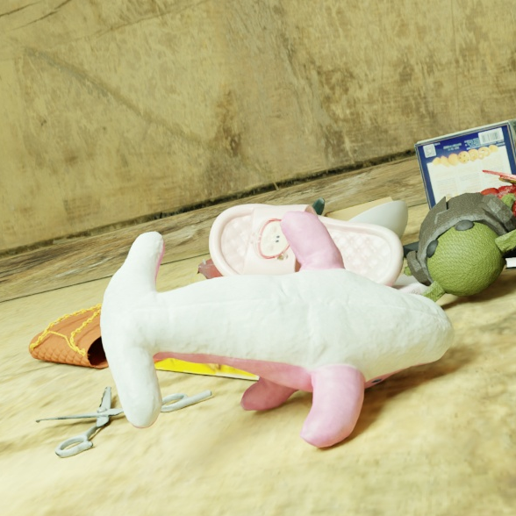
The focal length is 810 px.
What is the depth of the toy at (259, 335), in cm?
60.8
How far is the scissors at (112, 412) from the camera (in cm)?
71.9
